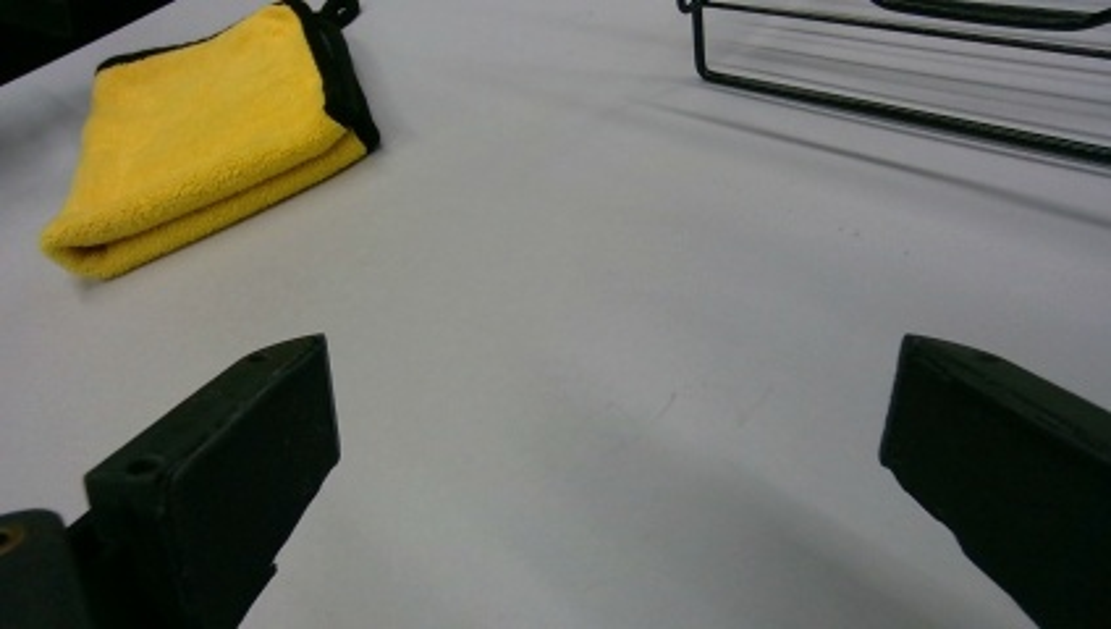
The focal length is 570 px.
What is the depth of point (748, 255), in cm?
17.9
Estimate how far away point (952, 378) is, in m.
0.073
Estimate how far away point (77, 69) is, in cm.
45.8
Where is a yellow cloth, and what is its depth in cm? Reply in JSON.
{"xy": [213, 137], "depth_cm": 28.0}
